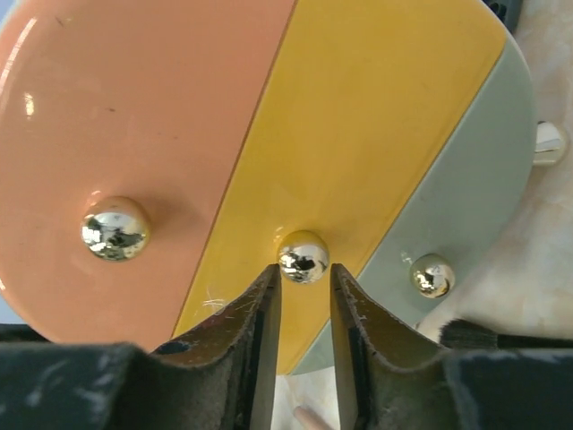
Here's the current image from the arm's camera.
Right or left: which way to slide the gripper toward the black brush near (465, 335)?
=> right
Depth to the yellow block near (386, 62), please. Measure in inches.
=> 5.1
Is the tool tip left of the yellow block? Reply YES or NO.
=> YES.
Looking at this photo, what's the depth of the black brush near (465, 335), in inches?
=> 9.1
